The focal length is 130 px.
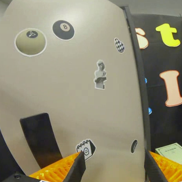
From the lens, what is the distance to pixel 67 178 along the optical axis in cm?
7.9

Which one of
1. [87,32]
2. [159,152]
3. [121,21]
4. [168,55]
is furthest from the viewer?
[168,55]

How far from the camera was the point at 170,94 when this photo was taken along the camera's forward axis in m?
0.797

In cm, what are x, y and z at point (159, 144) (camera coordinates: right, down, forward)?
(52.8, 48.0, 77.7)

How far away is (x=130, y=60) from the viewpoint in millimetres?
333

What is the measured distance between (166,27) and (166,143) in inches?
45.96

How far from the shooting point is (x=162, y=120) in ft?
2.598

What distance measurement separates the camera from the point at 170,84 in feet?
2.634

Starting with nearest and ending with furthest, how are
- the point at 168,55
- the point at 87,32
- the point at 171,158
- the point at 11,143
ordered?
the point at 11,143, the point at 87,32, the point at 171,158, the point at 168,55

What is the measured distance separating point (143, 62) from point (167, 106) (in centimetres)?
41.9

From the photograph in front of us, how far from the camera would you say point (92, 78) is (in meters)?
0.219

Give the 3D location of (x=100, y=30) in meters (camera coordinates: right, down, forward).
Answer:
(0.015, -0.155, 0.249)

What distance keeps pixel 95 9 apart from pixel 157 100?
31.74 inches

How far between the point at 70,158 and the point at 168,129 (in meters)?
0.935

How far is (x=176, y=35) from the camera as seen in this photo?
81.3 centimetres

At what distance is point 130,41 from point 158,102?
25.73 inches

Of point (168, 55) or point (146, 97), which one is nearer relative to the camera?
point (146, 97)

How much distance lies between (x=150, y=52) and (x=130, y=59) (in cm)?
67.2

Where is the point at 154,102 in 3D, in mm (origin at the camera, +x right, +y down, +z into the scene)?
(459, 90, 814)

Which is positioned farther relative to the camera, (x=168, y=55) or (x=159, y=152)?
(x=168, y=55)

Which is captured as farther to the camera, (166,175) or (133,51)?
(133,51)

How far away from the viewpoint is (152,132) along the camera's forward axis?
2.616 ft

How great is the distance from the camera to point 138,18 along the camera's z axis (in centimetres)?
89.2
